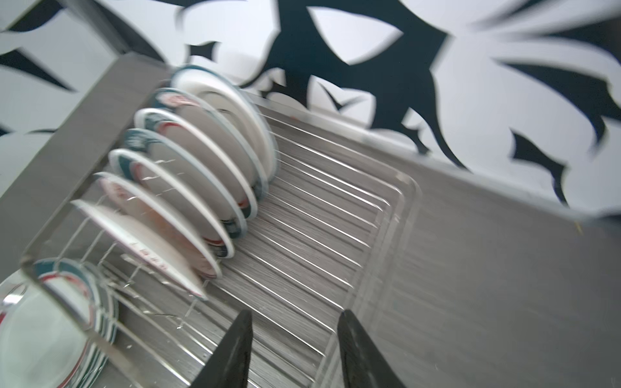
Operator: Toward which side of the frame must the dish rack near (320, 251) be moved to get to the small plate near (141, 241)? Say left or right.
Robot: left
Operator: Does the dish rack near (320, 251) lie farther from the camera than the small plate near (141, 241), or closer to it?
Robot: farther
